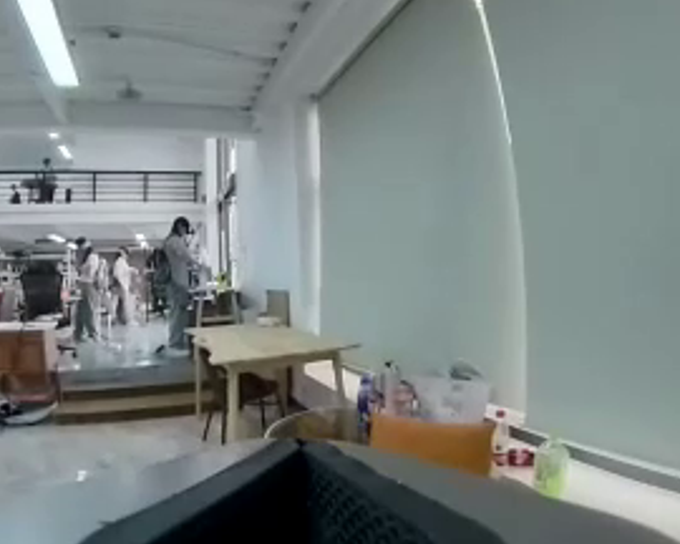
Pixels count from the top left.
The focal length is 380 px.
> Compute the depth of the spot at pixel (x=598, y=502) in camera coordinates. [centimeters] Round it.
95
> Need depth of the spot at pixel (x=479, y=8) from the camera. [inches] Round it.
54
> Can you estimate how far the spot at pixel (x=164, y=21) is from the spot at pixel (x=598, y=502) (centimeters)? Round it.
325
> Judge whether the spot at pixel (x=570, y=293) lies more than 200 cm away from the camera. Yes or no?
no
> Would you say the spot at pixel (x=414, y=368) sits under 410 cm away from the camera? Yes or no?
yes
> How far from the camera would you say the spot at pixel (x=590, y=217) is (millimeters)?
1084
